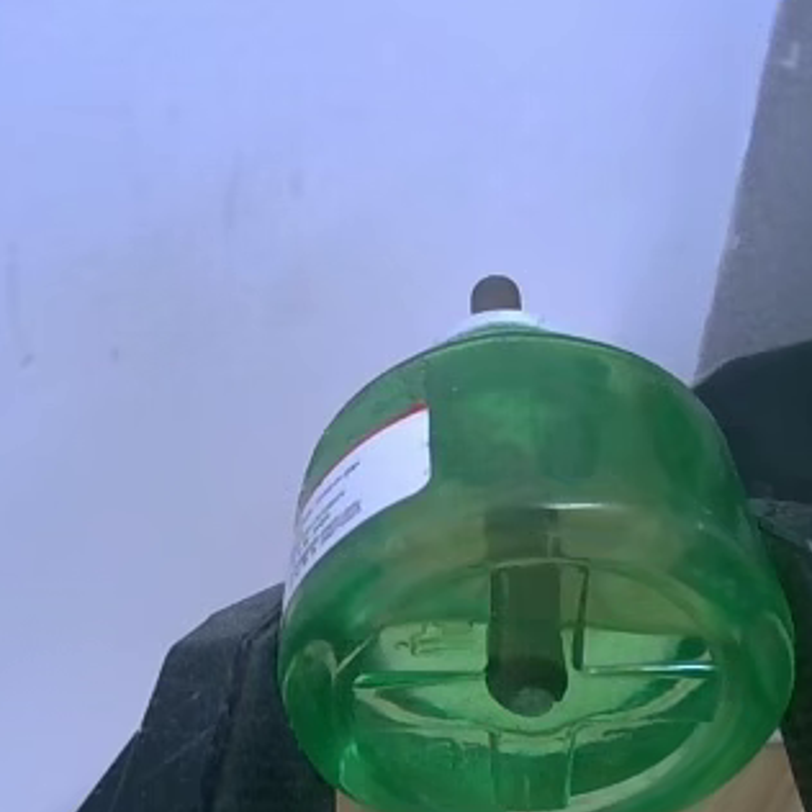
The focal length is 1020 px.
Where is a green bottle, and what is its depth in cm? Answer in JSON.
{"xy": [535, 625], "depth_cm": 7.8}
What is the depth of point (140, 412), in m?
0.307
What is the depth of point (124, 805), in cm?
6.9
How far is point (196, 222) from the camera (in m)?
0.299
